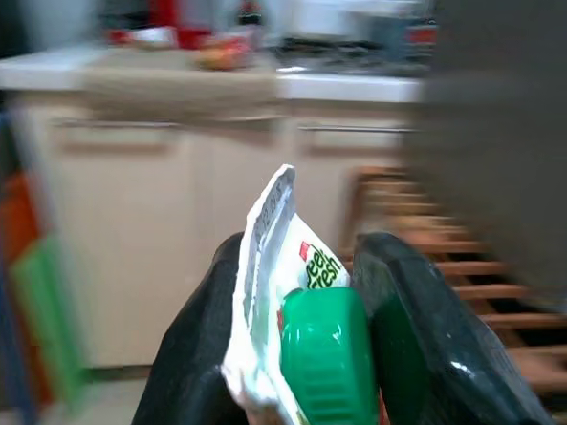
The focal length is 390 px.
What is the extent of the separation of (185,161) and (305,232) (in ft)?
2.133

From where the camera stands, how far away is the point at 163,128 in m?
0.682

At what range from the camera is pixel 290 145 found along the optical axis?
0.733m

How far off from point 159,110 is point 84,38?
61.8 centimetres

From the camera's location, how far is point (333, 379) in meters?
0.069

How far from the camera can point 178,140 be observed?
27.57 inches

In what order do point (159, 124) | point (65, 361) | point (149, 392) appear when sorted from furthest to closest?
point (65, 361) → point (159, 124) → point (149, 392)

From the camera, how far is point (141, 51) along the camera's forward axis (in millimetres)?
821

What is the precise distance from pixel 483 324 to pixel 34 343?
0.964m

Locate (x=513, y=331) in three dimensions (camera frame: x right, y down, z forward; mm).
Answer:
(238, 124, 403)

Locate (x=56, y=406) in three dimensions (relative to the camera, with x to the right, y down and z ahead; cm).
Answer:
(-53.6, 45.9, 91.1)

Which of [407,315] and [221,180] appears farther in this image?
[221,180]

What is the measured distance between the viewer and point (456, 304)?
65 millimetres

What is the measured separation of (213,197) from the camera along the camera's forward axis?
761mm

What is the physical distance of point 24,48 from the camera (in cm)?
94.4

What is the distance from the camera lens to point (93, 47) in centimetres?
83.0

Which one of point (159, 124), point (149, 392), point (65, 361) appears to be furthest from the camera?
point (65, 361)

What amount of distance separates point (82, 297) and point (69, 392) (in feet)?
0.786

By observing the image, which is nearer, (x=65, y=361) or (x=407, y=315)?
(x=407, y=315)

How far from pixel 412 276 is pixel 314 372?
24mm

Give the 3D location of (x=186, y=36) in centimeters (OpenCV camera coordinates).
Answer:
(-23.0, -41.7, 91.0)

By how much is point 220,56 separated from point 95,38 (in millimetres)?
542

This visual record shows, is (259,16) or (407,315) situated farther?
(259,16)
